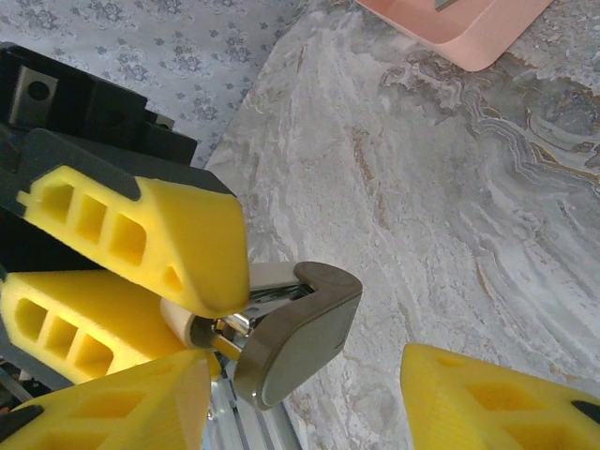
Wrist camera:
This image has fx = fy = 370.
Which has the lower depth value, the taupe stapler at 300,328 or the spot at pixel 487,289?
That's the taupe stapler at 300,328.
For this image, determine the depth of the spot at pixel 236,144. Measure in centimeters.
I'd say 56.7 centimeters.
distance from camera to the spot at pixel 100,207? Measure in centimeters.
9.7 centimeters from the camera.
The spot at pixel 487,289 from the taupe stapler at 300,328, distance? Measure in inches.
The distance is about 6.4 inches.
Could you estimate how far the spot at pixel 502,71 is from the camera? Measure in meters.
0.253 meters from the camera.
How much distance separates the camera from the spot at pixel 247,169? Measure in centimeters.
Approximately 50.9 centimeters.
